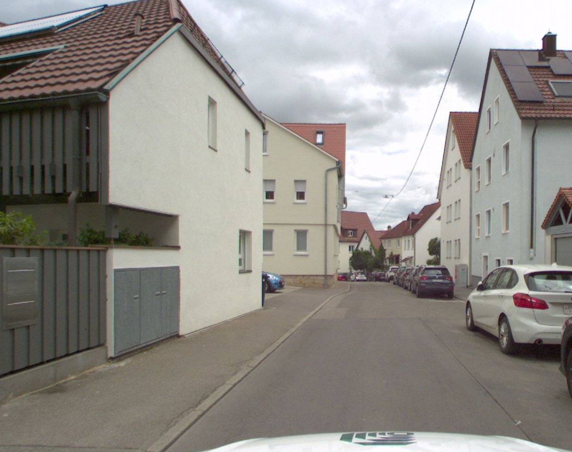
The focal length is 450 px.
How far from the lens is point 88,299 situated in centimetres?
656

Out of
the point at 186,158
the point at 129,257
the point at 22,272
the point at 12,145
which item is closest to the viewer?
the point at 22,272

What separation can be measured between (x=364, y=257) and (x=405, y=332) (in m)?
61.4

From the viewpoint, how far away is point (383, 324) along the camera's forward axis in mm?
10993

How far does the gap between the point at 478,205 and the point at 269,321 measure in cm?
1782

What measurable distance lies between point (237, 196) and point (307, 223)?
594 inches

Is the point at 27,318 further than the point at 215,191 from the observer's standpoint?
No

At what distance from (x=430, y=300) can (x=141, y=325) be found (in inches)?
541

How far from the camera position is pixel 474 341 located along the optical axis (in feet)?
27.2

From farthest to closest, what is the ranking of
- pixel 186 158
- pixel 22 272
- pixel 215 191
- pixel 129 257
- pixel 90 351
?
pixel 215 191 → pixel 186 158 → pixel 129 257 → pixel 90 351 → pixel 22 272

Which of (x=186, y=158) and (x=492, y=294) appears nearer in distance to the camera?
(x=492, y=294)

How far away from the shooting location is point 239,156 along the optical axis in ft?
40.9

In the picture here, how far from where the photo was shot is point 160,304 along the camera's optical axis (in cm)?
821

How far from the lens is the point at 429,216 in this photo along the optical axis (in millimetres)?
55168

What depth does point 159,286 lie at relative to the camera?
8252 mm

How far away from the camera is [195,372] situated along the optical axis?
20.5 ft

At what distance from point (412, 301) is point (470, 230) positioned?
1187 centimetres

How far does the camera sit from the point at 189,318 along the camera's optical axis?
9295 millimetres

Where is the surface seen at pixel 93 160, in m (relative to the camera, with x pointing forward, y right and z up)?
(7.12, -2.63, 0.88)

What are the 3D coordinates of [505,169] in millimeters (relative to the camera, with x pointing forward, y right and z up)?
(20183, 10463, 2679)

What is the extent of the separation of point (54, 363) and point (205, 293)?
428cm

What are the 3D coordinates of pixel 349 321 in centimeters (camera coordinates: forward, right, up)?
(1194, 177, -254)

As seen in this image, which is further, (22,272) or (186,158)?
(186,158)
